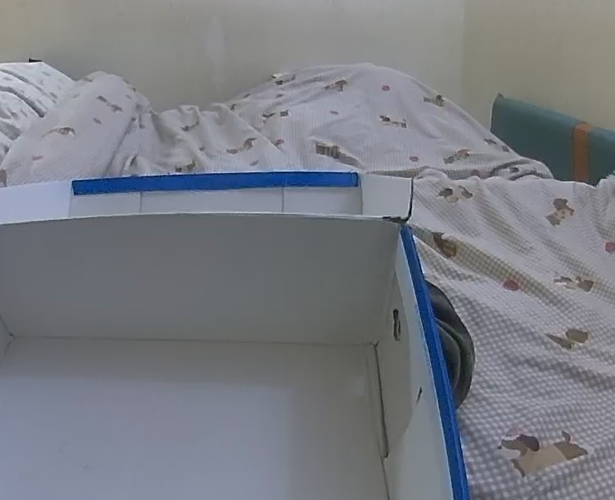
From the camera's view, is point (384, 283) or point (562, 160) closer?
point (384, 283)

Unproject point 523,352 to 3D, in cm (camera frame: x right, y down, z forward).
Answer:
(22.3, 9.3, 48.6)

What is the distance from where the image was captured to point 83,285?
1.246 ft

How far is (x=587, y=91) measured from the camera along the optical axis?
129.9 cm

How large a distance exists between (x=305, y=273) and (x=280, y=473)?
0.477 feet

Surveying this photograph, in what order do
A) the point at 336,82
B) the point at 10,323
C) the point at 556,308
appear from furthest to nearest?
the point at 336,82 > the point at 556,308 > the point at 10,323

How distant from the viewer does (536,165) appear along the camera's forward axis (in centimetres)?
113.1

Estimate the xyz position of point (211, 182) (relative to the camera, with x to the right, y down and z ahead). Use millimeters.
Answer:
(-109, -81, 590)

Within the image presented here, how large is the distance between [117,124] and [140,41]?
2.051ft

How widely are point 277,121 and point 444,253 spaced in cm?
71.0

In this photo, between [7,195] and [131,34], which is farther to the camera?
[131,34]

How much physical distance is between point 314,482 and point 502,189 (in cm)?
74.9

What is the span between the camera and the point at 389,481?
0.317 m

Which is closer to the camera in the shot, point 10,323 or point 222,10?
point 10,323

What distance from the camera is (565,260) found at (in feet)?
2.387

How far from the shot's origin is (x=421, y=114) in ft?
4.599

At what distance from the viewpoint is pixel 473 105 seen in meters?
1.874

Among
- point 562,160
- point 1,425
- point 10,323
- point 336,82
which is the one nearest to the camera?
point 1,425

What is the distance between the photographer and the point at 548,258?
2.396 ft

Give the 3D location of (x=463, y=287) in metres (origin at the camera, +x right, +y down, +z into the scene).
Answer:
(0.193, 0.040, 0.617)

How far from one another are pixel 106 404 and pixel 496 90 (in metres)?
1.762

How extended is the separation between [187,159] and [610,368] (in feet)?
3.133

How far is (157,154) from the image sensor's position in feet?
4.078
